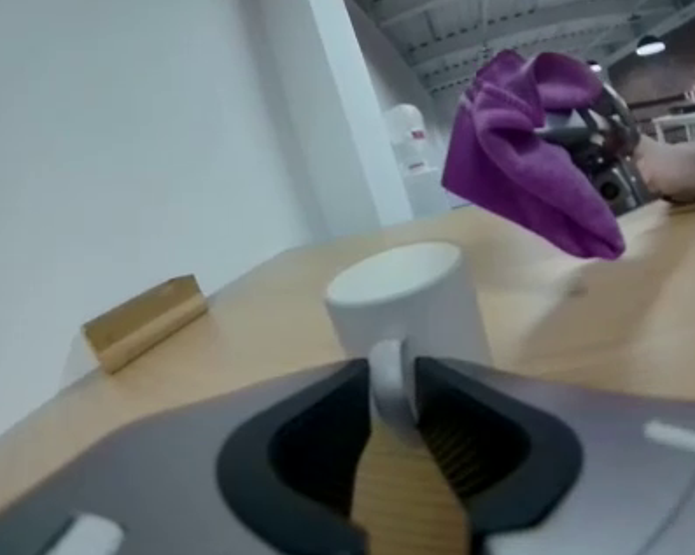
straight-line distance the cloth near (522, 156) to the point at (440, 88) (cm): 466.8
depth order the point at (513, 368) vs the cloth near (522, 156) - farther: point at (513, 368)
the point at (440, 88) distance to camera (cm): 342.8
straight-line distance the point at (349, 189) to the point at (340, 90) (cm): 40.1
